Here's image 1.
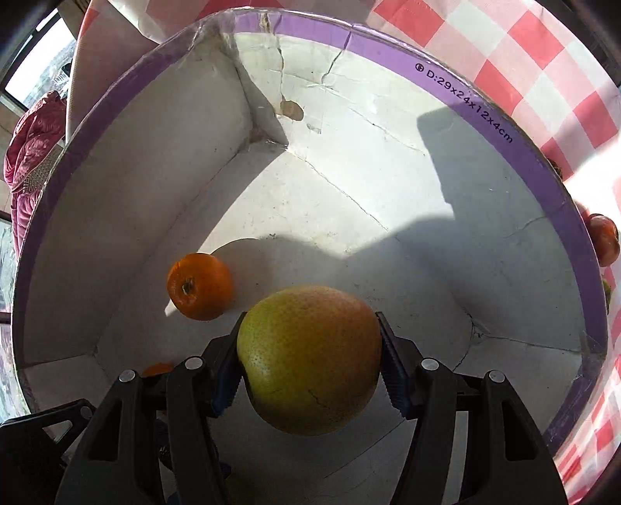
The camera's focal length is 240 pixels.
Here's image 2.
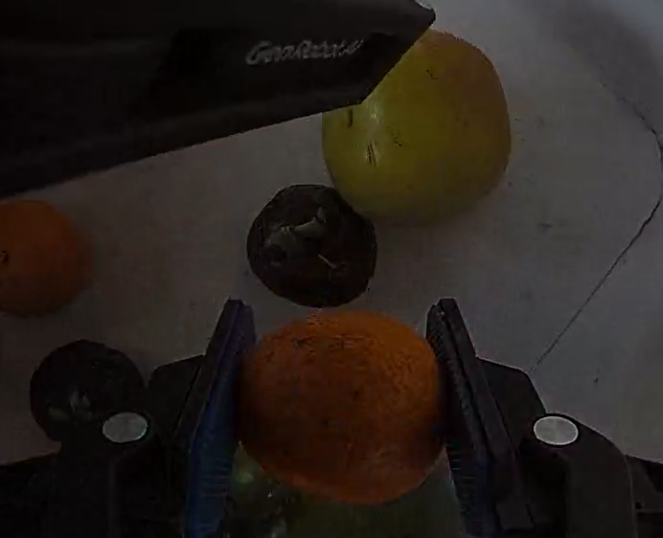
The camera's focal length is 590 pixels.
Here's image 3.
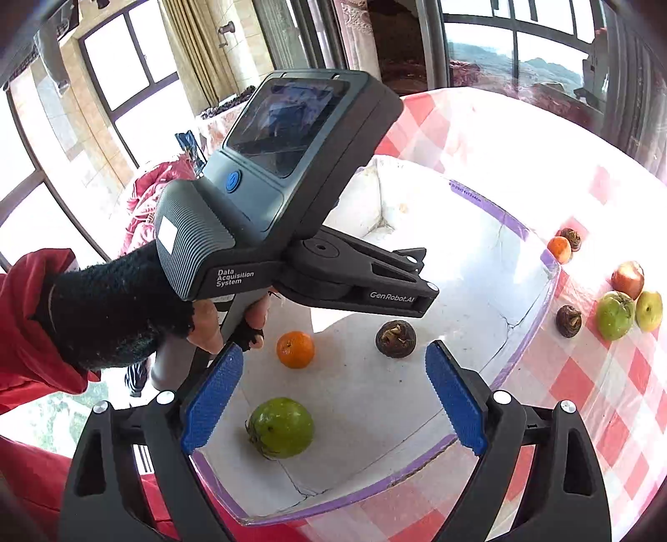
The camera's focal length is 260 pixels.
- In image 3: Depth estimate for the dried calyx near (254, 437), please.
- The depth is 25.4 cm.
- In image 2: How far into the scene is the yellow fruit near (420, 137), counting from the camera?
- 14.9 cm from the camera.
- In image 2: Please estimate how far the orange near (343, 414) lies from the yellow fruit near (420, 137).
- Straight line: 8.4 cm.
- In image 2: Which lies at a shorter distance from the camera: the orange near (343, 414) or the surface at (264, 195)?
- The orange near (343, 414) is in front.
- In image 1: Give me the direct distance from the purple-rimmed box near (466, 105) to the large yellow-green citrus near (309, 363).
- Roughly 9.6 cm in a straight line.
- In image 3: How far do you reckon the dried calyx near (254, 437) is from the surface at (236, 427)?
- I get 7.4 cm.
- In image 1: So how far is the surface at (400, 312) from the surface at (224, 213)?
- About 14.5 cm.
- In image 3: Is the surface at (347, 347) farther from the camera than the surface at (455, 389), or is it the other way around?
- The surface at (347, 347) is more distant.
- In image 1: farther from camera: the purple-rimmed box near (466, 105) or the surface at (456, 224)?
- It's the surface at (456, 224).
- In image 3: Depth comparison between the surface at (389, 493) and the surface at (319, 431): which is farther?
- That would be the surface at (319, 431).
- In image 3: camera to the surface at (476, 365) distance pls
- 28.8 cm or so.
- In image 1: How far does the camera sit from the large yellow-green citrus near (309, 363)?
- That's 6.6 cm.
